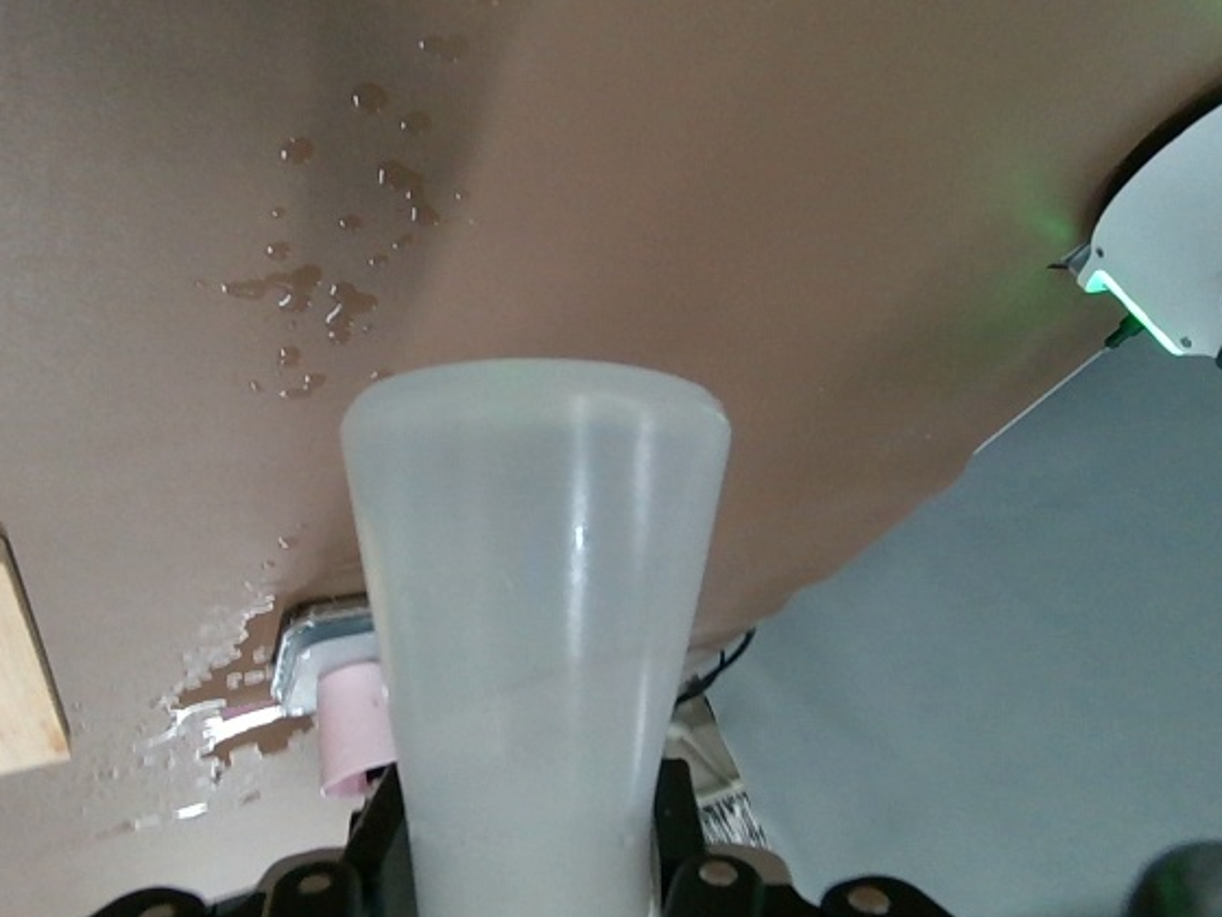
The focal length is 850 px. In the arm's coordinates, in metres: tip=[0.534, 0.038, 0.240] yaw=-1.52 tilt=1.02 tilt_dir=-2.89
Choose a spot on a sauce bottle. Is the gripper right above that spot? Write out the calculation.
Sauce bottle: at (535, 662)
Spot straight below the gripper: (318, 32)
Gap right in the image ≈ 0.006 m
Gap up in the image ≈ 0.057 m, ignoring height (the point only appears below the landing spot because of the viewpoint)
Image right, in the arm's axes = (cos(yaw), sin(yaw)) = (cos(-1.52), sin(-1.52)) = (0.051, -0.999)
Image up, in the arm's axes = (-sin(yaw), cos(yaw)) = (0.999, 0.051)
Move = gap right × image right + gap up × image up = 0.006 × (0.051, -0.999) + 0.057 × (0.999, 0.051) = (0.057, -0.003) m
Goal = tip + move = (0.534, 0.038) + (0.057, -0.003) = (0.591, 0.035) m
Length of the move = √(0.057² + (-0.003)²) = 0.057 m
Lined up (within 0.02 m)? 0.057 ≥ 0.02, so no
